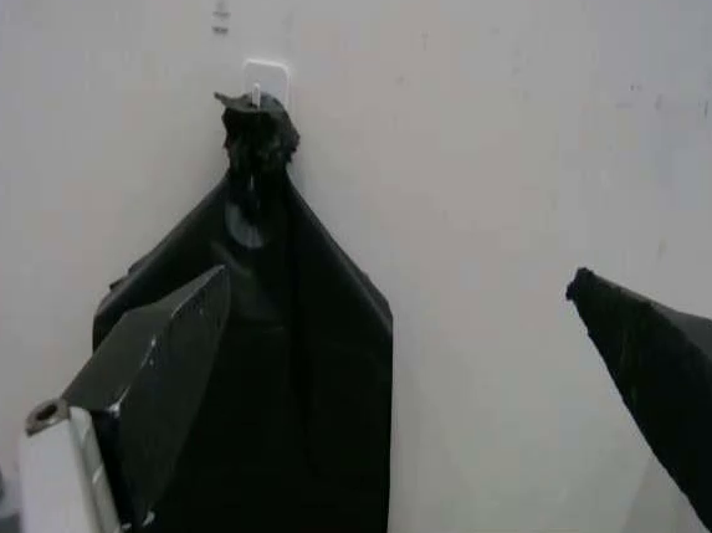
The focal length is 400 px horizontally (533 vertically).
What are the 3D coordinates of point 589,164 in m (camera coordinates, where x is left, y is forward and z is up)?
(-0.263, 0.452, 0.086)

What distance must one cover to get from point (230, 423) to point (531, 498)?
0.353 m

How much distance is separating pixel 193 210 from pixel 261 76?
13.1cm

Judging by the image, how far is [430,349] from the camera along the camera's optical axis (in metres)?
0.458

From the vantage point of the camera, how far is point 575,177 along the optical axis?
45.2 cm

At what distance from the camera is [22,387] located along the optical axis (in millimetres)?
449

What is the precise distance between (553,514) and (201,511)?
40.4 cm

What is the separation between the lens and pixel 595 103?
17.67 inches

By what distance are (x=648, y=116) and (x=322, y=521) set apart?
49.4 cm

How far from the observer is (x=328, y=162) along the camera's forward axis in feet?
1.455

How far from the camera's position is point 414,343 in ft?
1.501

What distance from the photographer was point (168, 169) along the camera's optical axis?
440mm

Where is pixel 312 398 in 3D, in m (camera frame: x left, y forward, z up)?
(0.045, 0.419, -0.103)

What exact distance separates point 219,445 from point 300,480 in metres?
0.089

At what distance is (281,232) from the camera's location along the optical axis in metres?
0.420

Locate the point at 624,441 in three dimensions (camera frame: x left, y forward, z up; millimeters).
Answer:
(-318, 471, -156)

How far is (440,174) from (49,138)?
428mm

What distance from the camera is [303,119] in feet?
1.445
